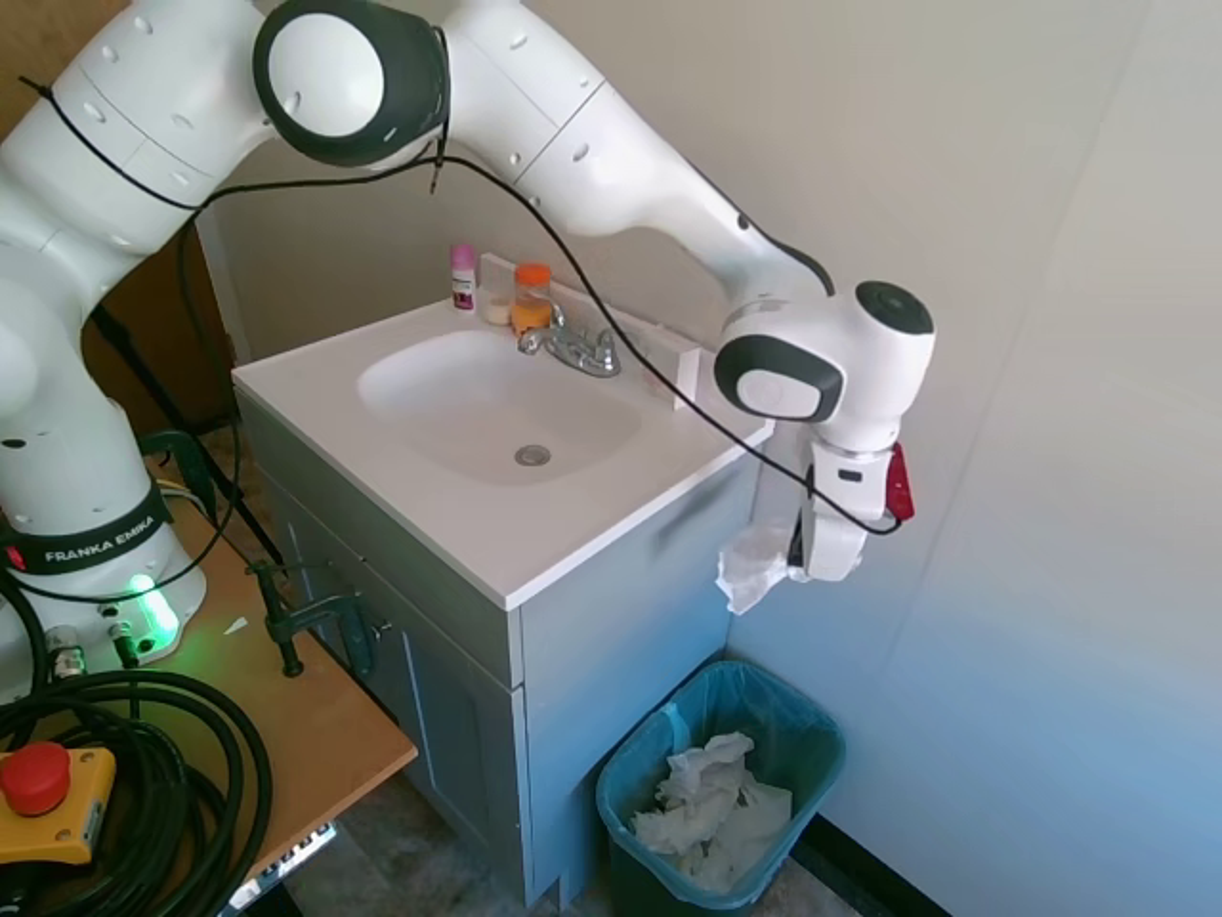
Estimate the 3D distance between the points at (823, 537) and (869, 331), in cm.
18.8
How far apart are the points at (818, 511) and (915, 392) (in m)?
0.130
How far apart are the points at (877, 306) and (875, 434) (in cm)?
12.0
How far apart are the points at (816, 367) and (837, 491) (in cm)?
11.7
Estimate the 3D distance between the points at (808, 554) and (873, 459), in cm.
10.3
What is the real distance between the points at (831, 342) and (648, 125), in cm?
21.9
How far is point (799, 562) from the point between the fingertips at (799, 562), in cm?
1.5
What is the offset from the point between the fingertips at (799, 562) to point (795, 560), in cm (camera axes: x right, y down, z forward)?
-0.8, -0.4, -1.6
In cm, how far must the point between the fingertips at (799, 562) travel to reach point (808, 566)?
15.2
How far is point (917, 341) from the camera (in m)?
0.586
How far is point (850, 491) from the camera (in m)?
0.650
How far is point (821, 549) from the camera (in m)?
0.673
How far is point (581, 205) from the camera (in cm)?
53.6
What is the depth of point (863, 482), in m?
0.655
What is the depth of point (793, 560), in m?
0.821
